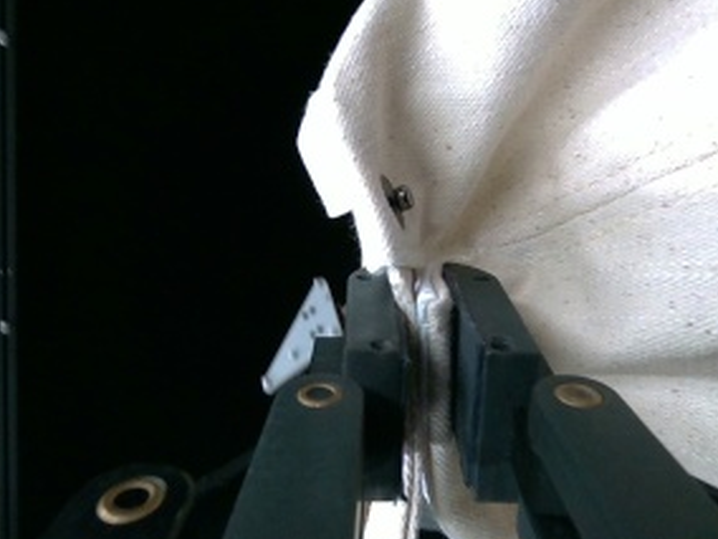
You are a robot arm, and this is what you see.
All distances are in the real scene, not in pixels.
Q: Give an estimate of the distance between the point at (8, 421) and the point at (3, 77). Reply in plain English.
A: Somewhere around 63.9 cm.
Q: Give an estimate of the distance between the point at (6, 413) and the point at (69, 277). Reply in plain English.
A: Somewhere around 28.4 cm.
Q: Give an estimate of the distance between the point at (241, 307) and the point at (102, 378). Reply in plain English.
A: Somewhere around 30.5 cm.
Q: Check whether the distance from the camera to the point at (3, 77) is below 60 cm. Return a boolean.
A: False
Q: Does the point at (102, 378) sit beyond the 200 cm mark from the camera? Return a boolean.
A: False
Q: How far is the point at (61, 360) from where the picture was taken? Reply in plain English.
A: Depth: 107.5 cm.
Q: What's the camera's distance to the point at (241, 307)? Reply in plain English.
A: It's about 118.5 cm away.
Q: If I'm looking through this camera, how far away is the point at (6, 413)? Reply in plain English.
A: Around 105.2 cm.
